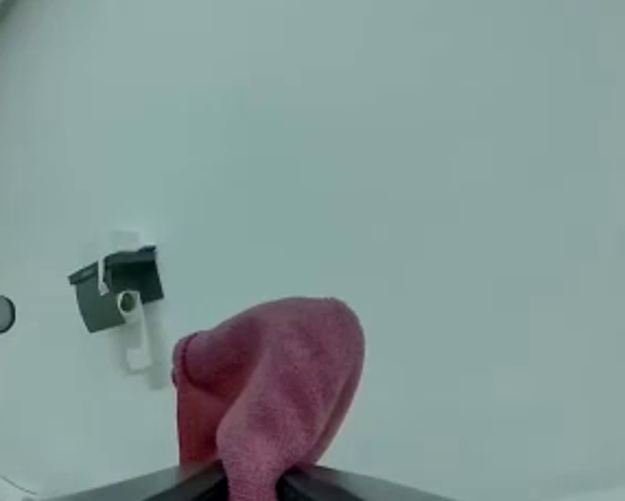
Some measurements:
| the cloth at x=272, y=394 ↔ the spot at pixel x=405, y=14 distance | 60.1 centimeters |
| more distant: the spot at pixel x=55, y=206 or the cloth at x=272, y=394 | the spot at pixel x=55, y=206 |
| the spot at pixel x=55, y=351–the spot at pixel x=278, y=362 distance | 99.7 centimeters |
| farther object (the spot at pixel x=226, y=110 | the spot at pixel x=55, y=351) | the spot at pixel x=55, y=351 |
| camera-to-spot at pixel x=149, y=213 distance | 63.5 centimeters |
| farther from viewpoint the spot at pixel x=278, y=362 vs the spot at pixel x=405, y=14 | the spot at pixel x=405, y=14 |
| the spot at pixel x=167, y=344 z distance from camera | 61.4 centimeters |
